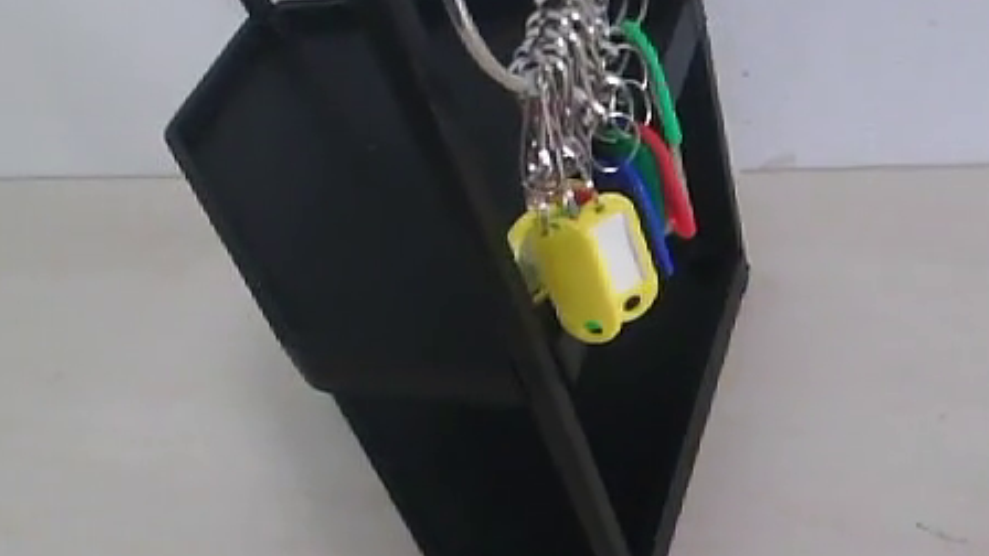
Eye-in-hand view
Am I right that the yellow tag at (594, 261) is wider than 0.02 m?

yes

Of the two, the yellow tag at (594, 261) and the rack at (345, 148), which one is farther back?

Of the yellow tag at (594, 261) and the rack at (345, 148), the more distant from the viewpoint is the rack.

